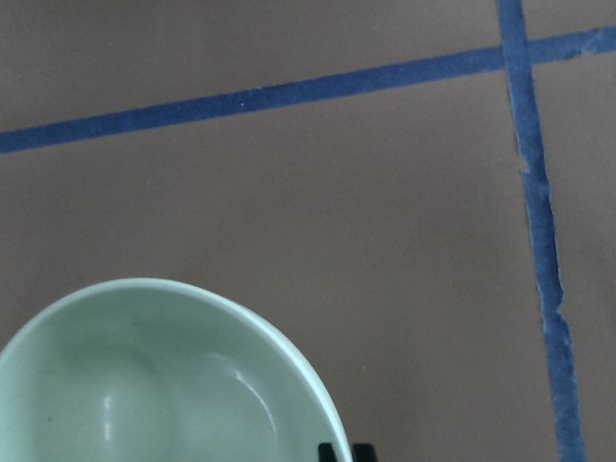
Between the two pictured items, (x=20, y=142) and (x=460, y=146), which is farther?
(x=20, y=142)

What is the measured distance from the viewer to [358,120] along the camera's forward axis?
185 mm

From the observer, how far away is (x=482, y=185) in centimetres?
17.8

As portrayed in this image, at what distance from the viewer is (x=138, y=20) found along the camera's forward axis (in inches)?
7.86

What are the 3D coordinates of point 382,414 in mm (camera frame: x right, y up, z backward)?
(30, -76, -182)

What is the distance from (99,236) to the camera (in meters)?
0.200

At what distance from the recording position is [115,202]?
19.9cm

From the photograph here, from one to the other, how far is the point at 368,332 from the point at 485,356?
0.047m

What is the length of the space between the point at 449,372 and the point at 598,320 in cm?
6.0

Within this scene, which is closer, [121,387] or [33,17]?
[121,387]

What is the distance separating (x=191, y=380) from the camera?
18.7cm

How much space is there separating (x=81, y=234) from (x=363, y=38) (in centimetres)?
15.1

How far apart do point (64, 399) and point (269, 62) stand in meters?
0.164

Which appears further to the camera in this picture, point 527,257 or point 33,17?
point 33,17

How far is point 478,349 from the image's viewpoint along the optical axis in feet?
0.583

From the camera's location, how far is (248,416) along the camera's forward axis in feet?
0.607

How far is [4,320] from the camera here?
0.676 feet

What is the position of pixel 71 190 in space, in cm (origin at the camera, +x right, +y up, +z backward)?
(-10.8, 1.8, -20.3)

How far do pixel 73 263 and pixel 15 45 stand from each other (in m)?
0.107

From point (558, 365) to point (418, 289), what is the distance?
6.1 cm

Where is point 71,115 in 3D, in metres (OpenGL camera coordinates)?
(-0.109, 0.052, -0.203)
